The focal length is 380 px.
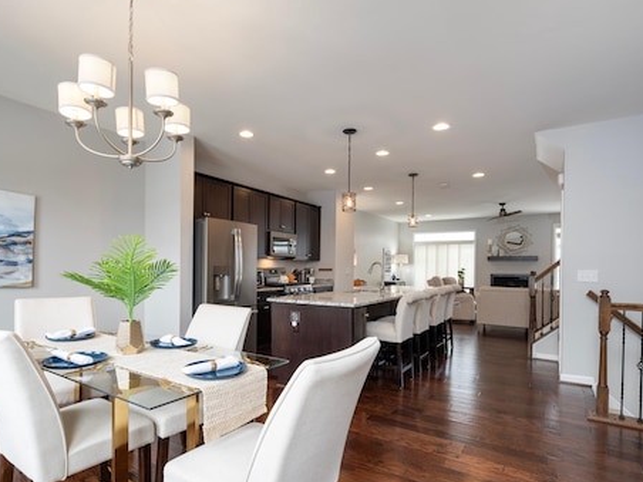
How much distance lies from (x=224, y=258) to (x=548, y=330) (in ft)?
16.0

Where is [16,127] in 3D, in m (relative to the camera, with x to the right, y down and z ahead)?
(-2.77, -1.02, 3.35)

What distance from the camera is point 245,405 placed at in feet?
5.16

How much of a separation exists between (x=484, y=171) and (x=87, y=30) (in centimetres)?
523

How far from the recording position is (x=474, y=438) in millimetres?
2693

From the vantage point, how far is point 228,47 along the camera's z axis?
2.58m

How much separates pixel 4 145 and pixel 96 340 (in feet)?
7.63

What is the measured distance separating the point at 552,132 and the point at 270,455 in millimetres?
4413

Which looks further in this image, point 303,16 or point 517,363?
point 517,363

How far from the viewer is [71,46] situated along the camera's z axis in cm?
252

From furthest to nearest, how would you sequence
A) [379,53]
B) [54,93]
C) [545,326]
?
1. [545,326]
2. [54,93]
3. [379,53]

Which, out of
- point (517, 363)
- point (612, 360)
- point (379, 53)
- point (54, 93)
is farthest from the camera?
point (517, 363)

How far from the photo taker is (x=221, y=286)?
4.51m

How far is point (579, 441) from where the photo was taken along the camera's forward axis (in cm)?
272

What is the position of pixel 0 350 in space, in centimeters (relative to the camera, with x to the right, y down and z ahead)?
(-111, 38, 122)

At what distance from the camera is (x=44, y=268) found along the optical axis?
136 inches

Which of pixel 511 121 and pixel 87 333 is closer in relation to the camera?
pixel 87 333

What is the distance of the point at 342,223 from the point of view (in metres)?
7.47

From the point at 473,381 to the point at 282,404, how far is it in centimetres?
366

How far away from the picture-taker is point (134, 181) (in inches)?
169

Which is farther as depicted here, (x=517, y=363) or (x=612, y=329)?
(x=517, y=363)

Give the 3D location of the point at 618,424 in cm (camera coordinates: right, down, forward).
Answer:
(229, 144, 301)

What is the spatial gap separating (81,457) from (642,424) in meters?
3.81
